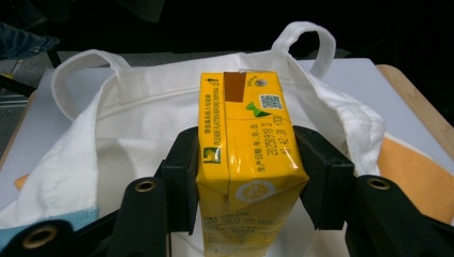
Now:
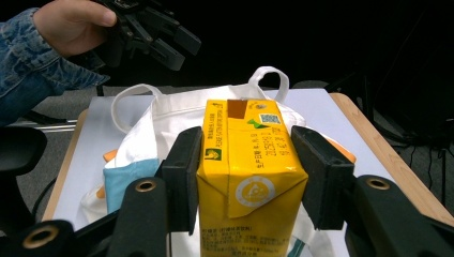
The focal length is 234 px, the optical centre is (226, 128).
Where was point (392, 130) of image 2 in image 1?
hidden
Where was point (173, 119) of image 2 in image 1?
[152, 108]
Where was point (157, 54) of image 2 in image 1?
out of view
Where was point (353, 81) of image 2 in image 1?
[381, 49]
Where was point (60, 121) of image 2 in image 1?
hidden
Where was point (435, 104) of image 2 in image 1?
out of view
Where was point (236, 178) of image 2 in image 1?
moved
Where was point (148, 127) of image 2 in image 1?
[86, 137]
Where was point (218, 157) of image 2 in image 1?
moved
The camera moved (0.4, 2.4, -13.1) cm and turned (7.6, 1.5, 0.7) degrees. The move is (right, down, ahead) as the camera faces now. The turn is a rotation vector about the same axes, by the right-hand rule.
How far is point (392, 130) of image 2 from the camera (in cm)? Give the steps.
Same point in image 1: hidden, so can't triangulate
Depth by eye ≈ 145.5 cm
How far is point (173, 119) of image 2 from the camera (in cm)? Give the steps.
Same point in image 1: (152, 108)
Lens distortion: small
Without the rotation = (152, 108) rotated by (-7.6, -1.5, -0.7) degrees = (145, 140)
Parallax in x = 145 − 173 = -28 px
Pixels from centre = 145 − 226 = -81 px
Depth = (focal length × move right − pixels from centre × move ahead) / parallax = (234 × 0.4 − (-81) × (-13.1)) / (-28) = (93.6 − 1061.1) / (-28) = -967.5 / (-28) = 34.6 cm
